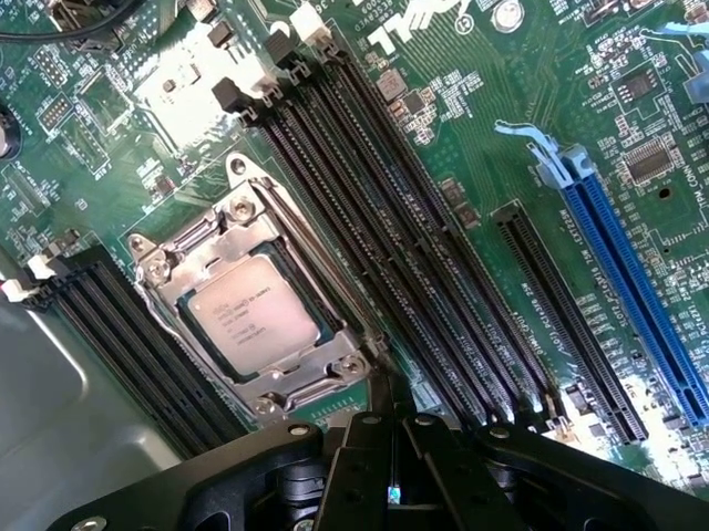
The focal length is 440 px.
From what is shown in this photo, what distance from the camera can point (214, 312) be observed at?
166 mm

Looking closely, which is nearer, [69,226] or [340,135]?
[340,135]

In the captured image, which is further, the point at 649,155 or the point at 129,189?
the point at 129,189

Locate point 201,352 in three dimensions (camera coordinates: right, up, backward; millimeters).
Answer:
(-63, -34, -179)

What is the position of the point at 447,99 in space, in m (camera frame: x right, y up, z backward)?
(0.028, 0.051, -0.128)

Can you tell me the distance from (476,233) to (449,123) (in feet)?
0.12

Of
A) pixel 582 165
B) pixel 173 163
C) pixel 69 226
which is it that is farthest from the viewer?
pixel 69 226

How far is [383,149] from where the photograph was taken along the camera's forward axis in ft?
0.44

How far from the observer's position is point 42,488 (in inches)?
6.48

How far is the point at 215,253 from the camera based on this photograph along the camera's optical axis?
15.7 centimetres

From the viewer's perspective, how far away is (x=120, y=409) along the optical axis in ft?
0.67

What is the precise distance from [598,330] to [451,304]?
0.05m

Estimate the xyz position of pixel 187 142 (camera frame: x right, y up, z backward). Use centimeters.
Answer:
(-5.8, 4.5, -15.2)

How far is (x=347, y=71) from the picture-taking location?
127 mm

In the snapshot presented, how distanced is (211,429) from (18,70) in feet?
0.53

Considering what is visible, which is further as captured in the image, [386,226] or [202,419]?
[202,419]

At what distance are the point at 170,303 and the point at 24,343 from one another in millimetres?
70

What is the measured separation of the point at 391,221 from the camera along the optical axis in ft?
0.46

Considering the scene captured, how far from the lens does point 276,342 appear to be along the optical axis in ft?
0.54

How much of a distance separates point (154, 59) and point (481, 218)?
0.394 ft

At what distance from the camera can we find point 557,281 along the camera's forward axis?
5.12 inches

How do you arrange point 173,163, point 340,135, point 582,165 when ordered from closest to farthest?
point 582,165
point 340,135
point 173,163

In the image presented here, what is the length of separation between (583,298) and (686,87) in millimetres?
64
